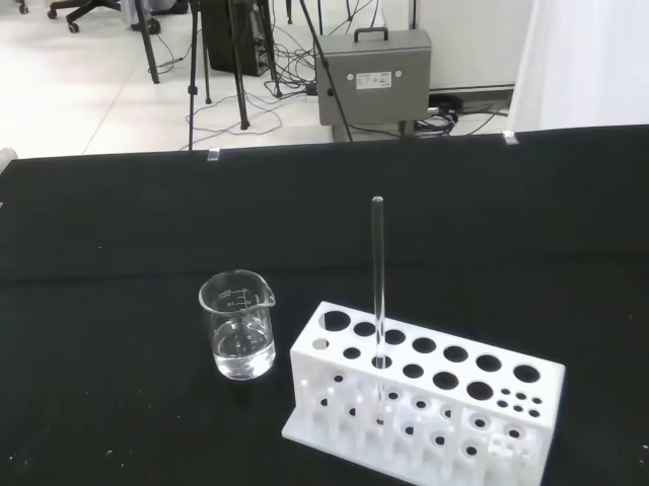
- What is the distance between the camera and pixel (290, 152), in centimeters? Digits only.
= 104.4
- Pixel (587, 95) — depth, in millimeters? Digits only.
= 1733
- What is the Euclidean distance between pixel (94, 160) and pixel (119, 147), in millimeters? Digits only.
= 1723
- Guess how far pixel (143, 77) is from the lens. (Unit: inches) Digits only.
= 130.0
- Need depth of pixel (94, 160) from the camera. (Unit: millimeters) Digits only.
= 1053
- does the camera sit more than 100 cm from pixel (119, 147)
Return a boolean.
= True
